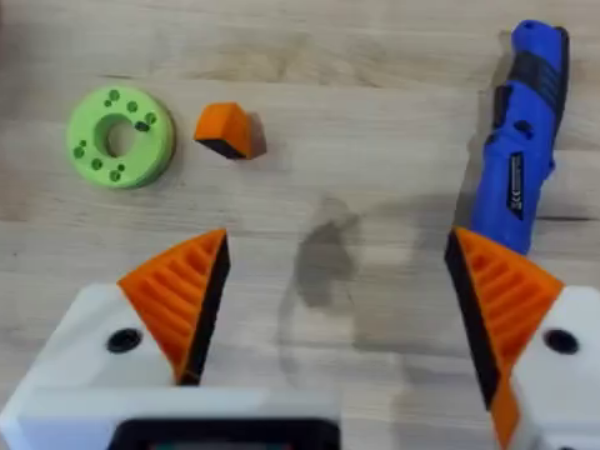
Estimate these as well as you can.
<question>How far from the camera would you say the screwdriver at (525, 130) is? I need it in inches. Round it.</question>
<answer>13</answer>
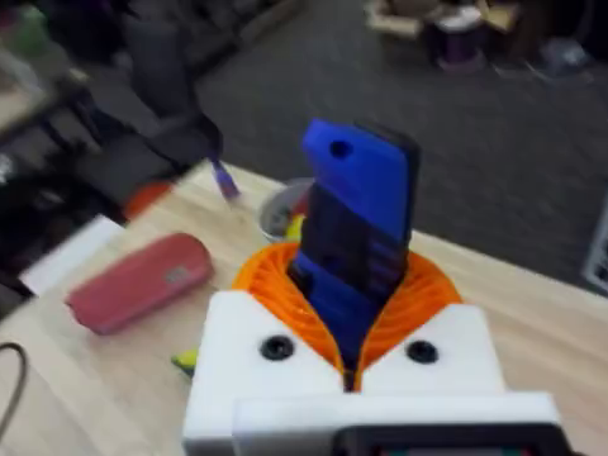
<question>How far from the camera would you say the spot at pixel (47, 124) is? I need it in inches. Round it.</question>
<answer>95</answer>
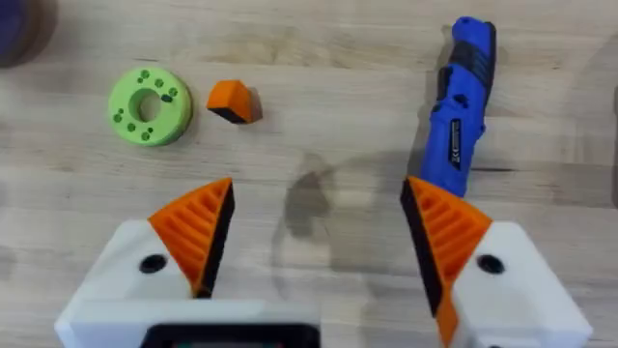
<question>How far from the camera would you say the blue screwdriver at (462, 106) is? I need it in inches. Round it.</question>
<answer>14</answer>
